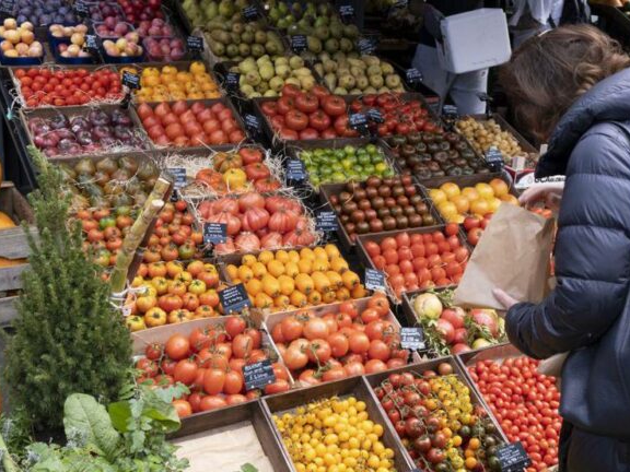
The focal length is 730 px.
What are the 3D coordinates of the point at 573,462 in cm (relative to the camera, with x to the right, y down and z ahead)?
(72, 63, 204)

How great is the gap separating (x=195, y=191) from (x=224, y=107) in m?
1.02

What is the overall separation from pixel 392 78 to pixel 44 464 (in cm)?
430

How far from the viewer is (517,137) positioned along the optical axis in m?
5.51

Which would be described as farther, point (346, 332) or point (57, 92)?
point (57, 92)

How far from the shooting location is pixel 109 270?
3.65 meters

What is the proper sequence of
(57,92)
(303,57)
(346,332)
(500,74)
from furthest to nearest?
1. (303,57)
2. (57,92)
3. (346,332)
4. (500,74)

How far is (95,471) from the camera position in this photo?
83.5 inches

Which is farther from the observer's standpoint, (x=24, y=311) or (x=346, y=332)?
(x=346, y=332)

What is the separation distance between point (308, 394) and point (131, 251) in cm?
98

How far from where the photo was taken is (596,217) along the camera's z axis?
1.67 m

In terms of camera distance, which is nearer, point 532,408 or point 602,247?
point 602,247

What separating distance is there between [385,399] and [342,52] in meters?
3.54

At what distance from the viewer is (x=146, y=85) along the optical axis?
5169 millimetres

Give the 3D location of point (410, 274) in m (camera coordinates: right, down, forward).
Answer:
(0.52, 0.21, 3.95)

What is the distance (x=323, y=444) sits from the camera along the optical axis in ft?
9.42

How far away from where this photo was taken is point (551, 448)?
3095mm

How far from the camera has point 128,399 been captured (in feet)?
8.16

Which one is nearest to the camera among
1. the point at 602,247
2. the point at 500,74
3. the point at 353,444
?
the point at 602,247

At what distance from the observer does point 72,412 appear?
7.32ft

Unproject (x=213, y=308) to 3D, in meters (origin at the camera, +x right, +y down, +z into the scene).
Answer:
(-0.48, 0.35, 3.53)

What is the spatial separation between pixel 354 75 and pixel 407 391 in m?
3.17

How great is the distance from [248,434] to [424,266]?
1526 millimetres
